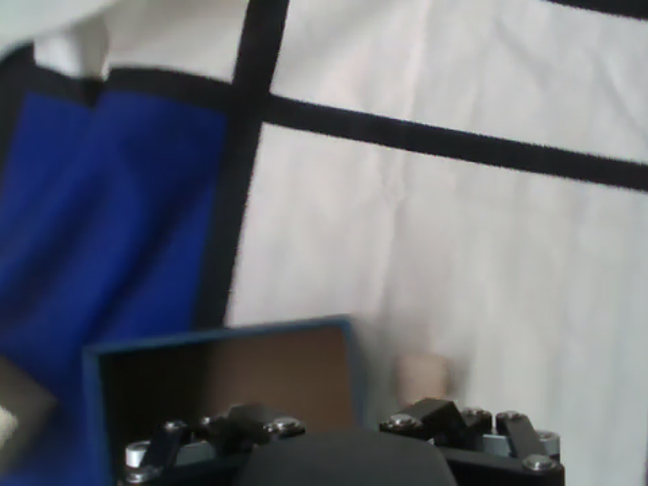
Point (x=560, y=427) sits 0.405 meters from the camera.
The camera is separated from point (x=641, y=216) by 0.415 meters.
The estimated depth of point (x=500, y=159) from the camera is 0.418 meters.
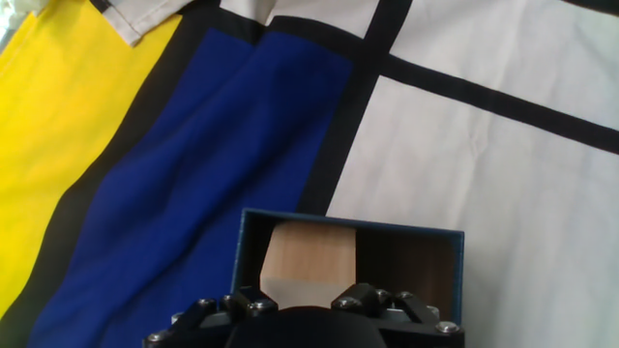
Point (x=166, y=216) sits 0.350 meters from the camera.
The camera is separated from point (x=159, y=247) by 0.343 meters.
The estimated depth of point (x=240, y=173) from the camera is 0.355 meters.
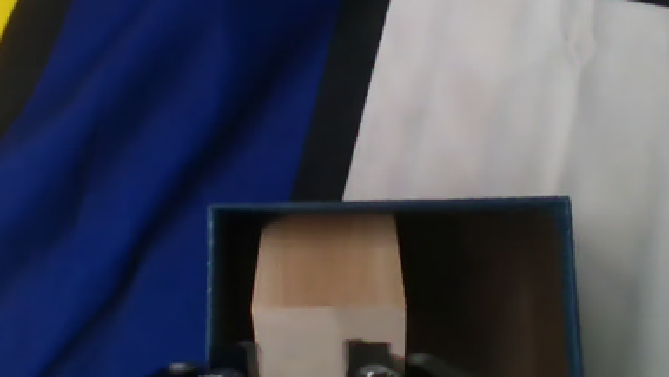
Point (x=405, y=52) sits 0.393 meters from the camera.
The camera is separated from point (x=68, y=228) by 0.377 meters.
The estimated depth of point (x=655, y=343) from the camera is 0.373 meters.
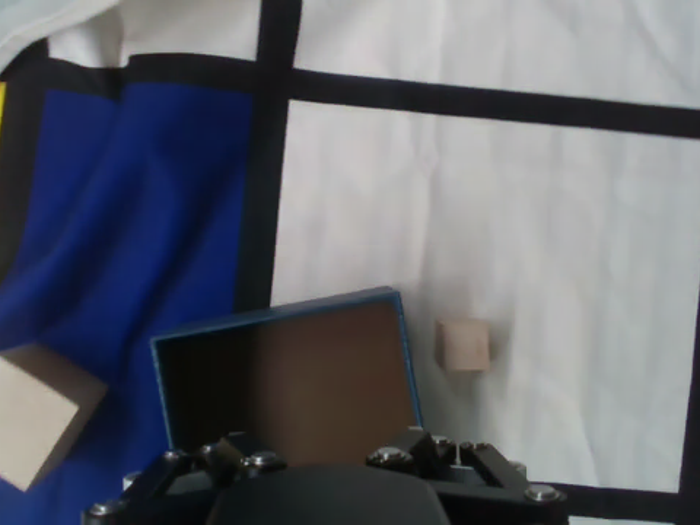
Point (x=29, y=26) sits 0.400 meters from the camera.
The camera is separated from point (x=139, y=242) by 0.422 meters.
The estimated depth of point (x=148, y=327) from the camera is 0.433 meters.
